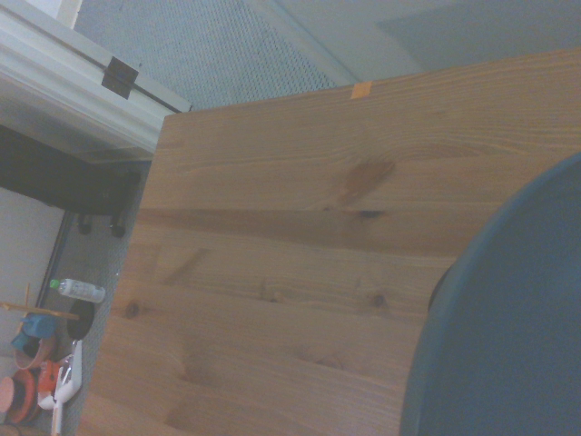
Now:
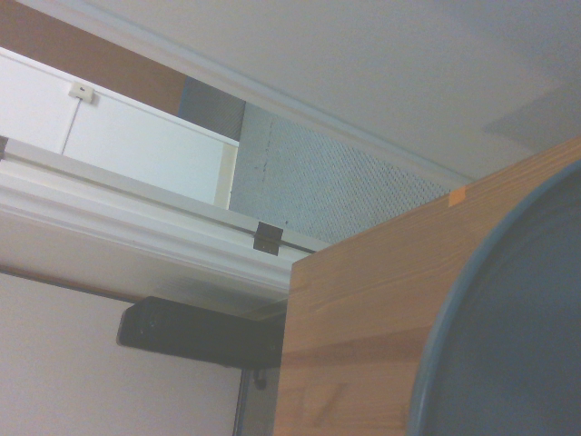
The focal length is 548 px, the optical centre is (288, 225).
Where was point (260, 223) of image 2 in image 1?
[114, 59]
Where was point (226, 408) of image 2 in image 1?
[41, 245]
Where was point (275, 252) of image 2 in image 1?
[125, 96]
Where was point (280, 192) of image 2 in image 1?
[138, 28]
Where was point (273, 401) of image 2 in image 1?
[96, 247]
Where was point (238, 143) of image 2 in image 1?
out of view
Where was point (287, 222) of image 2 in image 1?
[141, 65]
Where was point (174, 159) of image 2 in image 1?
out of view
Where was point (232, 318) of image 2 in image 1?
[64, 156]
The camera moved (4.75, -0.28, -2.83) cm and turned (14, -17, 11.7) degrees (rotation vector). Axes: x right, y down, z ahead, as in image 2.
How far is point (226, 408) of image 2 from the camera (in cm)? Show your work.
Match in image 1: (41, 245)
Lens distortion: small
Corrected for the turn = (41, 245) rotated by (-14, 17, -11.7) degrees = (233, 408)
Shift in x = 233 - 226 = 7 px, too small to triangulate
Estimated depth ≈ 266.9 cm
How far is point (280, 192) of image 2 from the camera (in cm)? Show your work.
Match in image 1: (138, 28)
Lens distortion: small
Corrected for the turn = (138, 28) rotated by (-14, 17, -11.7) degrees = (287, 190)
Shift in x = 287 - 280 = 7 px, too small to triangulate
Estimated depth ≈ 287.2 cm
